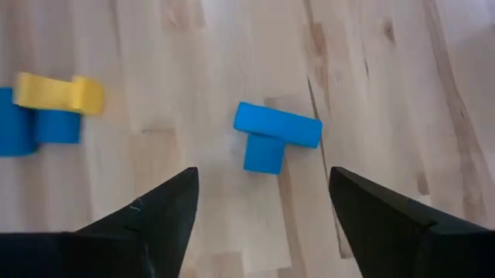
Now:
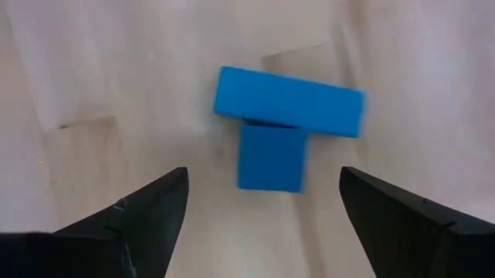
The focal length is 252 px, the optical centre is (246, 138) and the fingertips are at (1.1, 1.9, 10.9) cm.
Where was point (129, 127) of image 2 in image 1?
[183, 134]
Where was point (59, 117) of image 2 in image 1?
[142, 125]
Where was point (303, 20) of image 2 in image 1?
[289, 77]
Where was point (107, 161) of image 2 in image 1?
[168, 155]
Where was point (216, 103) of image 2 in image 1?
[235, 122]
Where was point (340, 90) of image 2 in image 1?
[307, 119]
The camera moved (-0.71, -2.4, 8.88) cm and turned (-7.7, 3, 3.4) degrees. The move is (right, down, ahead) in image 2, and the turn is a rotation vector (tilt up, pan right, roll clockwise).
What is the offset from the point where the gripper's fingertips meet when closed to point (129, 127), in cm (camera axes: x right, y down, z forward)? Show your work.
Same point in image 1: (183, 134)
Lens distortion: small
Corrected for the turn = (183, 134) rotated by (7.7, -3, -3.4) degrees = (167, 104)
Disparity in x = 167 - 129 = 38 px
Pixels from centre = 167 - 246 = -79 px
Depth = (focal length * move right - pixels from centre * move ahead) / disparity = (252 * (-0.71) - (-79) * 8.88) / 38 = (-178.92 - (-701.52)) / 38 = 522.6 / 38 = 13.8 cm
Right of the camera = (x - centre x) * depth / focal length = (129 - 246) * 13.8 / 252 = -6.4 cm
Down from the camera = (y - centre y) * depth / focal length = (127 - 138) * 13.8 / 252 = -0.6 cm
Offset = (right, down, depth) - fingertips = (-6.4, -0.6, 13.8) - (1.1, 1.9, 10.9) = (-7.5, -2.5, 2.9) cm
Would the fingertips close on that exact spot? no
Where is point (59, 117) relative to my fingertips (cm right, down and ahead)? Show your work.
Same point in image 1: (142, 125)
Lens distortion: small
Corrected for the turn = (142, 125) rotated by (7.7, -3, -3.4) degrees = (123, 97)
Disparity in x = 123 - 59 = 64 px
Pixels from centre = 123 - 246 = -123 px
Depth = (focal length * move right - pixels from centre * move ahead) / disparity = (252 * (-0.71) - (-123) * 8.88) / 64 = (-178.92 - (-1092.24)) / 64 = 913.32 / 64 = 14.3 cm
Right of the camera ~ -10.8 cm
Down from the camera ~ -1.2 cm
Offset = (right, down, depth) - fingertips = (-10.8, -1.2, 14.3) - (1.1, 1.9, 10.9) = (-11.9, -3.1, 3.4) cm
Would the fingertips close on that exact spot? no
